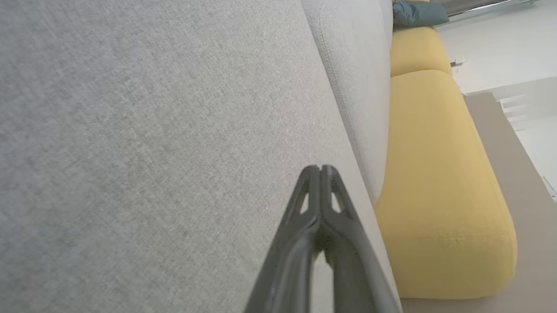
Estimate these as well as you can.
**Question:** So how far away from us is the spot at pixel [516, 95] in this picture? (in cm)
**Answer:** 161.3 centimeters

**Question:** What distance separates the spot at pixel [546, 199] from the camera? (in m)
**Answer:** 0.959 meters

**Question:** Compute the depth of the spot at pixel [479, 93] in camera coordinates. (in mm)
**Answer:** 1685 millimeters

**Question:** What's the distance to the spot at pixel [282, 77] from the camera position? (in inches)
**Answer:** 10.6 inches

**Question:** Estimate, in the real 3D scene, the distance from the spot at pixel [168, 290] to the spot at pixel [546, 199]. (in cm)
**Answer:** 131.1 centimeters

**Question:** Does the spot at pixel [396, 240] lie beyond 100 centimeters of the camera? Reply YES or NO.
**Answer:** NO

